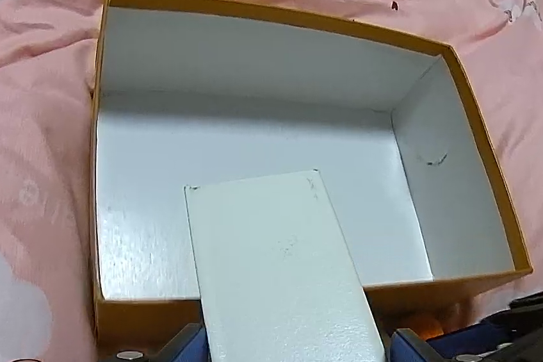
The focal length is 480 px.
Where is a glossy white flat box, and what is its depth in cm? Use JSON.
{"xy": [282, 307], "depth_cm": 14.7}
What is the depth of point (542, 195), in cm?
37.8
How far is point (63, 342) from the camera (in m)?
0.228
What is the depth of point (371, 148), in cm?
42.6
